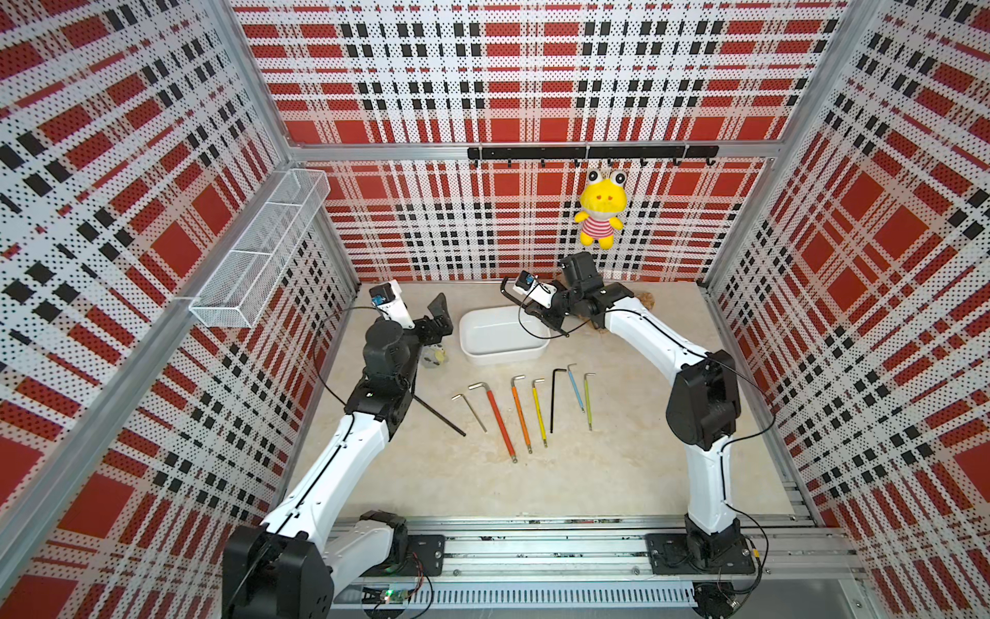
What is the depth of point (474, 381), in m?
1.011
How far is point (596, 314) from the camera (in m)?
0.697
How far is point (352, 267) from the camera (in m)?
1.240
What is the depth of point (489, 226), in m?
1.133
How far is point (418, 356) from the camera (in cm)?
66.9
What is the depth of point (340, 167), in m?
0.966
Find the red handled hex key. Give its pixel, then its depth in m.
(493, 405), 0.962 m
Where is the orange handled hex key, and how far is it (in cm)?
(521, 413), 94.2 cm
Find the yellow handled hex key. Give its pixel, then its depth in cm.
(538, 407), 95.7 cm
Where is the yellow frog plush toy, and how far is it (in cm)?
(603, 197), 93.0 cm
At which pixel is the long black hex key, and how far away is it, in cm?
(415, 397), 97.6 cm
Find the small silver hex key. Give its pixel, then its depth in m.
(459, 395), 0.977 m
